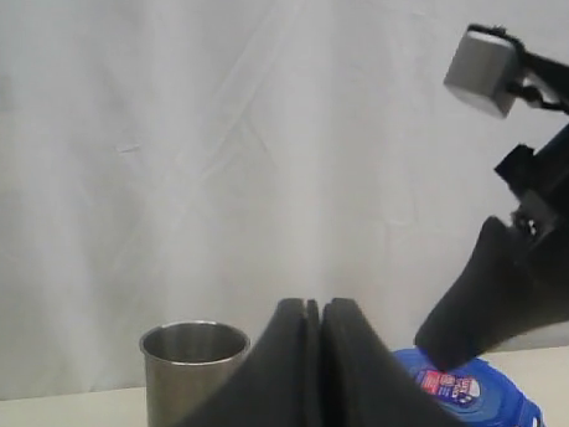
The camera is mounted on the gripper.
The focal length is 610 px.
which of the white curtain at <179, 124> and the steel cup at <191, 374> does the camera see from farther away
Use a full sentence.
Comparing the steel cup at <191, 374> and the white curtain at <179, 124>, the more distant object is the white curtain.
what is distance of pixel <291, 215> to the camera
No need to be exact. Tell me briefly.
The photo places pixel <291, 215> at a depth of 25 inches.
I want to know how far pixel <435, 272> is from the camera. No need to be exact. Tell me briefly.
The range from the camera to pixel <435, 272> is 28 inches.
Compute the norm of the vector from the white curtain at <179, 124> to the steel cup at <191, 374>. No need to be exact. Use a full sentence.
The steel cup at <191, 374> lies at a distance from the white curtain at <179, 124> of about 10 inches.
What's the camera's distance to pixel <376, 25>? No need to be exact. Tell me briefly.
Pixel <376, 25> has a depth from the camera of 24 inches.
